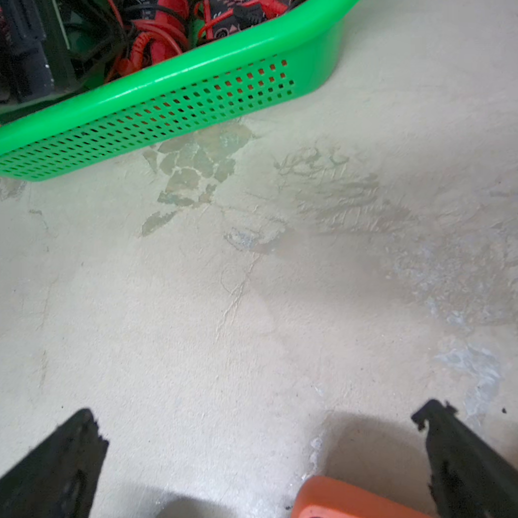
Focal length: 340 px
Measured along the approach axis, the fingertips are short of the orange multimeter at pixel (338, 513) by 23 millimeters.
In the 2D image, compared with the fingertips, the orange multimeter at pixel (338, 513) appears lower.
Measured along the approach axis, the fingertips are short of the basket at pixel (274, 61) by 167 millimeters.
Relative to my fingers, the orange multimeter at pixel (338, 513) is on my right.
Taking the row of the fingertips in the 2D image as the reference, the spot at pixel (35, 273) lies above it.
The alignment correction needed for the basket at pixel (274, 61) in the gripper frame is 7 millimeters right and 87 millimeters up.
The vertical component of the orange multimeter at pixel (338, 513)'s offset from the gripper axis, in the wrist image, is 85 millimeters down.
